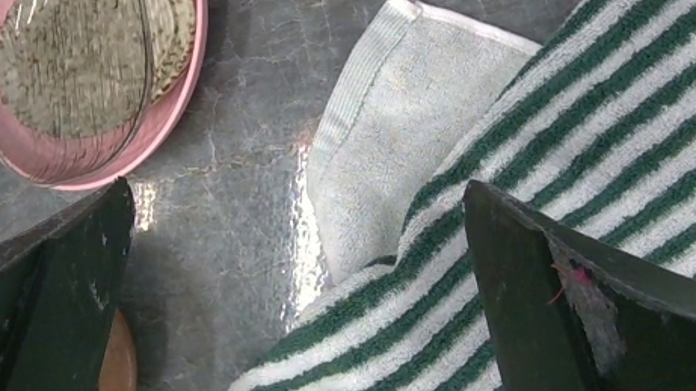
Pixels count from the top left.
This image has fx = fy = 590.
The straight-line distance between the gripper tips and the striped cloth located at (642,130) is 6.5 inches.
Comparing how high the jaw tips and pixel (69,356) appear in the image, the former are higher.
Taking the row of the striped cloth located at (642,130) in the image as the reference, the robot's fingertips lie below it.
